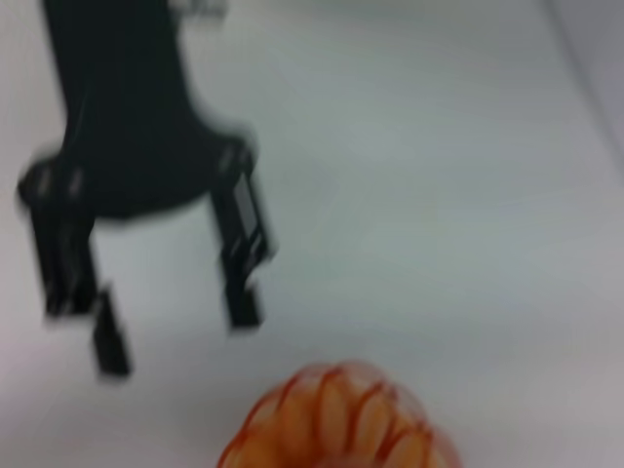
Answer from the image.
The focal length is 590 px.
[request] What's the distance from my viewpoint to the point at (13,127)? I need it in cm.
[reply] 46.8 centimeters
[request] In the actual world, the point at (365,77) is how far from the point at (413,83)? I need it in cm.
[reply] 4.8 centimeters
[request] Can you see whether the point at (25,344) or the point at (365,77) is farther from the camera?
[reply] the point at (365,77)
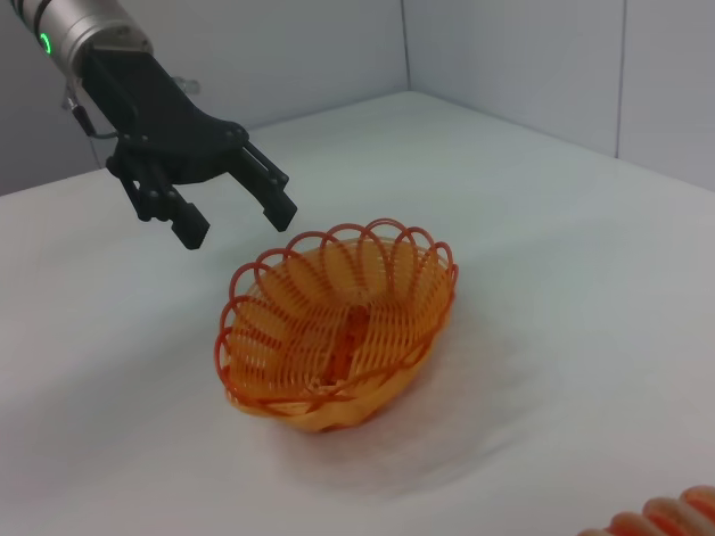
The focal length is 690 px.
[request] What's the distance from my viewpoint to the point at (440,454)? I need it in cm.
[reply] 34.1 centimeters
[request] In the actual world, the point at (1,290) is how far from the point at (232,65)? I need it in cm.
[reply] 40.4 centimeters
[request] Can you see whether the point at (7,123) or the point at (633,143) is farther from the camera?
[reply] the point at (7,123)
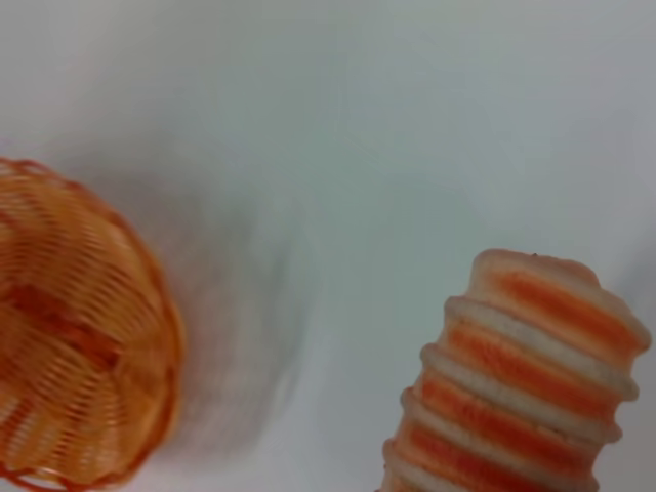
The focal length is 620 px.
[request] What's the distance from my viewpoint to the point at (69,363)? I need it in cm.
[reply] 31.5 centimeters
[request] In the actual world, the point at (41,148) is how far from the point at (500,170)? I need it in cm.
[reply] 25.8 centimeters
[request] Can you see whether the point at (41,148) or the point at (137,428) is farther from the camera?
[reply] the point at (41,148)
